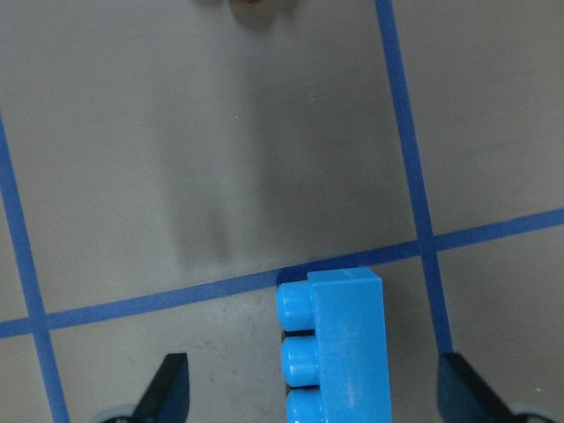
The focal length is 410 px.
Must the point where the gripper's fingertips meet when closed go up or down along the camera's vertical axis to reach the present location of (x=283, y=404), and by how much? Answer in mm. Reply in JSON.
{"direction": "down", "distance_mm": 61}

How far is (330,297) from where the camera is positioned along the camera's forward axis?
21.9cm

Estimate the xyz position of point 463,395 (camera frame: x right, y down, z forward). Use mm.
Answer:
(55, 55, 124)

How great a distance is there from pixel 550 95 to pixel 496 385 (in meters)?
0.183

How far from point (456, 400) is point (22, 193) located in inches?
9.76

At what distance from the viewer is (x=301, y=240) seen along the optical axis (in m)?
0.248

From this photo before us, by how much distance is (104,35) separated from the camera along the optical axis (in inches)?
9.39

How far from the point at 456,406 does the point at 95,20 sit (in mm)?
263

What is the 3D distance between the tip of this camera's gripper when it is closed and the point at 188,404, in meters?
0.050

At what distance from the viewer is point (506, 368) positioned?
25.6cm

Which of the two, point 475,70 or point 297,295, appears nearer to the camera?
point 297,295

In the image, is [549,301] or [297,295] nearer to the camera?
[297,295]

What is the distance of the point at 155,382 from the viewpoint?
12.4 centimetres

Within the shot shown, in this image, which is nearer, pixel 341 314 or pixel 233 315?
pixel 341 314

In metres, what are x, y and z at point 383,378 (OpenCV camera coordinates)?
(0.054, 0.090, 0.222)

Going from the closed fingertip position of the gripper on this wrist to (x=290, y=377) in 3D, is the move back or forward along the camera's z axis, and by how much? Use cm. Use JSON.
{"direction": "forward", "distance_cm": 6.8}

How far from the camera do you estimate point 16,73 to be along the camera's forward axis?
0.780 feet

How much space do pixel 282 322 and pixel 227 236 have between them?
2.37 inches

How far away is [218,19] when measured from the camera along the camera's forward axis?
9.47 inches

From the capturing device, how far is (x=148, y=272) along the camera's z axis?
9.68 inches

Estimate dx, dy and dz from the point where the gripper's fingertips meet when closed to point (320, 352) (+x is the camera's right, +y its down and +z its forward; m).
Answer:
(0.007, 0.018, 0.061)

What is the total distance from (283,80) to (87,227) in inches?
5.74

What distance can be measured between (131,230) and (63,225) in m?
0.041

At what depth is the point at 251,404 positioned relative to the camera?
0.252 m

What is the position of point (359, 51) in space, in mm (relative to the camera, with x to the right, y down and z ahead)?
(45, -97, 244)
